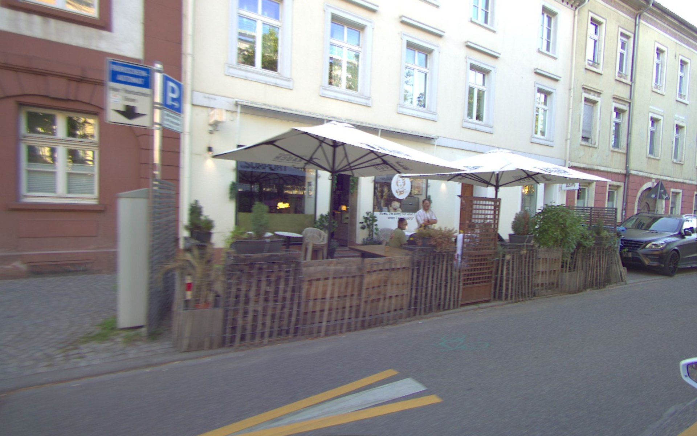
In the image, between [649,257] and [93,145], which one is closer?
[93,145]

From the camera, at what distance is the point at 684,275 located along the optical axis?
9578 mm

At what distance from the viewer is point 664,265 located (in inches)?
396

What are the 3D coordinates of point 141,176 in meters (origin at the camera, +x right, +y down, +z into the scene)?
(-4.26, -0.86, 7.26)

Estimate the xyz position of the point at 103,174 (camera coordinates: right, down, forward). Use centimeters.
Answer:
(-482, -86, 695)

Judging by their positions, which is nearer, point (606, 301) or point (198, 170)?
point (606, 301)

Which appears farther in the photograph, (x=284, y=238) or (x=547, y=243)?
(x=284, y=238)

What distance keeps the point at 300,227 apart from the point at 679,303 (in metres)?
7.88

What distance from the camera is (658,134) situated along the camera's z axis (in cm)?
1910

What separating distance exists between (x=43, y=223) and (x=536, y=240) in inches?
379

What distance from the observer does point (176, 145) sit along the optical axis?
7.54 meters

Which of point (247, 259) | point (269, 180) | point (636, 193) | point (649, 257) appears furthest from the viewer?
point (636, 193)

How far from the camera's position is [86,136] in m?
7.10

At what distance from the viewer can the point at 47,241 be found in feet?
21.5

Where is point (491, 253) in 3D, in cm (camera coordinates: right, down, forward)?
(253, 57, 647)

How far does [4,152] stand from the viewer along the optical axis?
6196mm

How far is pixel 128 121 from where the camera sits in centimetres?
443

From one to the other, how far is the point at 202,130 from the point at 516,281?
713 cm

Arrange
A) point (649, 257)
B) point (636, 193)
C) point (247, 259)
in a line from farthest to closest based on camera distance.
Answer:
point (636, 193) > point (649, 257) > point (247, 259)

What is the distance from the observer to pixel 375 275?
509 cm

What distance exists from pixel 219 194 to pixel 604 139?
1778cm

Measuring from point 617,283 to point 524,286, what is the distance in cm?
319

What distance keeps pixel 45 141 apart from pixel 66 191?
0.93 metres
